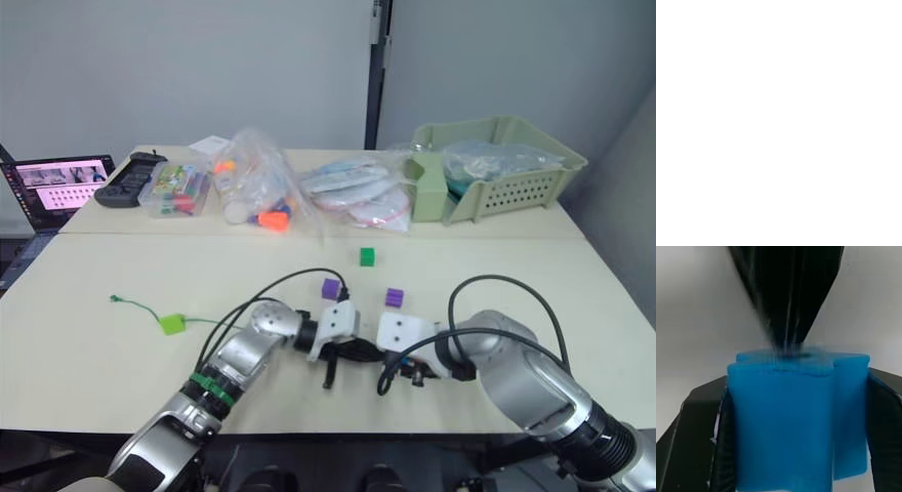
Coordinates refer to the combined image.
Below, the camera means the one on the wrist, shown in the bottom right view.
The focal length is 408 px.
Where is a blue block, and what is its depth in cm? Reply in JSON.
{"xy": [797, 426], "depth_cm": 8.2}
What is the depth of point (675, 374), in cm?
10.5
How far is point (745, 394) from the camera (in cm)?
8.4
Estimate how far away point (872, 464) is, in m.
0.088
